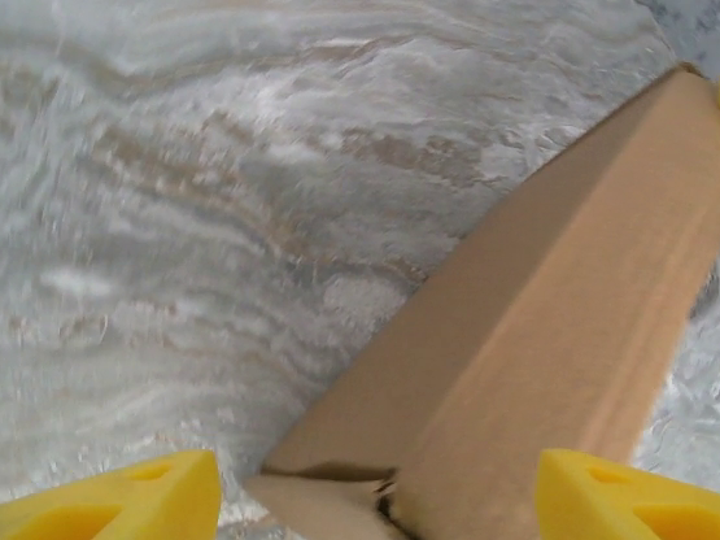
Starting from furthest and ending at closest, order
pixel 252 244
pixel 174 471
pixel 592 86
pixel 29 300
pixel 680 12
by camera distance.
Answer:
pixel 680 12 → pixel 592 86 → pixel 252 244 → pixel 29 300 → pixel 174 471

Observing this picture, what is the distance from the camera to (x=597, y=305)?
17.0cm

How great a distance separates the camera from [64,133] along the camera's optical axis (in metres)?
0.294

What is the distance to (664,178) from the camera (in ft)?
0.697

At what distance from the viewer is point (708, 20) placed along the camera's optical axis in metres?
0.625

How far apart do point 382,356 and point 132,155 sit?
0.620 feet

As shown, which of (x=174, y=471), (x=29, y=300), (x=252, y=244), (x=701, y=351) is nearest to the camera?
(x=174, y=471)

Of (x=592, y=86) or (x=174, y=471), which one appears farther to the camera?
(x=592, y=86)

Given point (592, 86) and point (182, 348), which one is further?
point (592, 86)

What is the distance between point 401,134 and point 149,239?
0.200 metres

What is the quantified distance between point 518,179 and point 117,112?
0.986 ft

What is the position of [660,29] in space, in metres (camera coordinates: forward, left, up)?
(0.612, -0.364, 0.291)

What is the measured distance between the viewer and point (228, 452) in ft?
0.874

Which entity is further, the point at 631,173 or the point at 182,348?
the point at 182,348

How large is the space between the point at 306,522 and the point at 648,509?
183 millimetres

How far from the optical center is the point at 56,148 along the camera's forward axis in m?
0.289

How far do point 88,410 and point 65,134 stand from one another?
15.7cm

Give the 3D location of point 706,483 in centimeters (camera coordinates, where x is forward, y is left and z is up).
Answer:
(38.4, -27.2, -16.7)

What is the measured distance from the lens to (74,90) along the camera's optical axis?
305mm

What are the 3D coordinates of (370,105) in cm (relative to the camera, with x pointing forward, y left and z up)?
(38.9, -0.8, 12.4)

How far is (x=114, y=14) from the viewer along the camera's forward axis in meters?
0.333

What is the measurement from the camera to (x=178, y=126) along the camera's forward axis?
12.69 inches

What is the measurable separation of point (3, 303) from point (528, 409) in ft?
0.821
